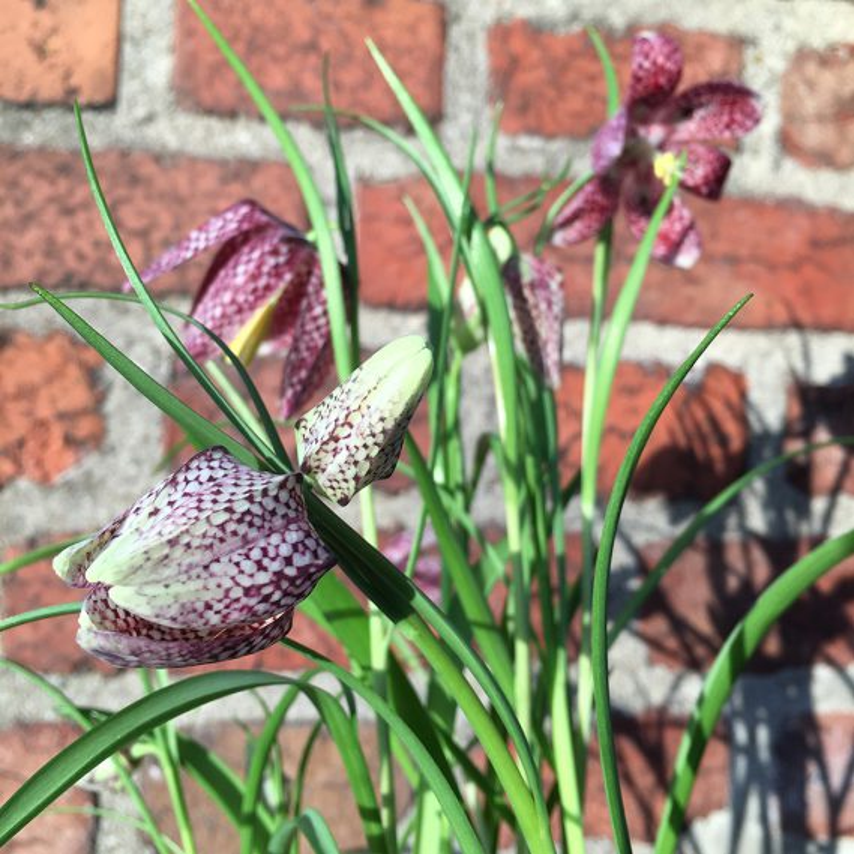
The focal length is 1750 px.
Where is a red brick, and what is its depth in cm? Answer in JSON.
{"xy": [314, 793], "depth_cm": 56.0}
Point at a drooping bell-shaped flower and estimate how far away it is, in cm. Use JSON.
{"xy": [198, 568], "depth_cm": 29.1}
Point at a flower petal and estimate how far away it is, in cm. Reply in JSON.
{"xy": [197, 521], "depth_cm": 29.2}
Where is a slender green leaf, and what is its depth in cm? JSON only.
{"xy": [149, 384], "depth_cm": 29.0}
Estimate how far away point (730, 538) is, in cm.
62.0
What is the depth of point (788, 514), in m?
0.628
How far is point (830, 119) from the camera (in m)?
0.641
